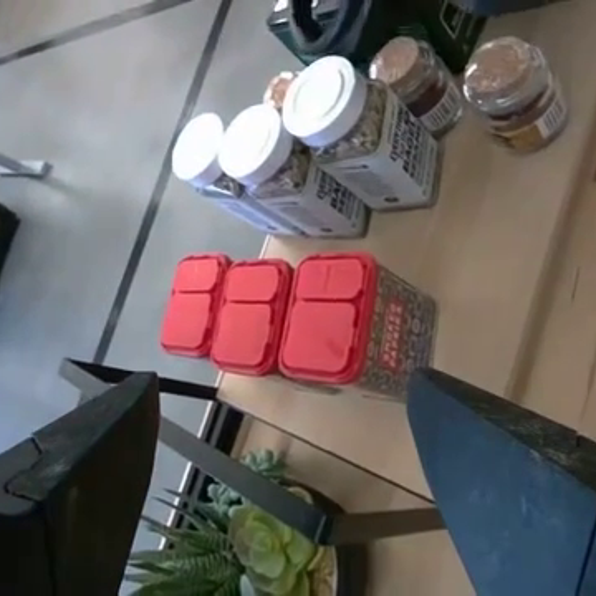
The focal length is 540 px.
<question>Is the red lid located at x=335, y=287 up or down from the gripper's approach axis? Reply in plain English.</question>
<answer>In gripper coordinates, the vertical direction toward the red lid located at x=335, y=287 is down.</answer>
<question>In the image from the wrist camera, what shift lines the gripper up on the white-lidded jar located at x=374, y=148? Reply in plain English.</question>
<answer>Shift 6.4 centimetres to the right and 3.6 centimetres up.</answer>
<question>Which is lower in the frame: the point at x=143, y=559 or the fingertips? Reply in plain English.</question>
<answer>In the frame, the point at x=143, y=559 appears lower than the fingertips.</answer>
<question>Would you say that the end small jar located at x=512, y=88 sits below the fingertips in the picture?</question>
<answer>No.</answer>
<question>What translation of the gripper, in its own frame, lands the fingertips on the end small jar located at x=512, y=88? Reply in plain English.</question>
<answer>I'd say 12.5 centimetres to the right, 6.5 centimetres up and 18.3 centimetres forward.</answer>
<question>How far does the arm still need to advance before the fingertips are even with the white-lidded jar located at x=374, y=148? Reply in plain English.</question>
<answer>19.7 centimetres ahead.</answer>
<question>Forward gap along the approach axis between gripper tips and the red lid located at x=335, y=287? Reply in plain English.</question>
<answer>About 15.4 centimetres, forward only.</answer>
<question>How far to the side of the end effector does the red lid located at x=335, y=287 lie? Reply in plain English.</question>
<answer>Looks like 3.9 centimetres to the right.</answer>
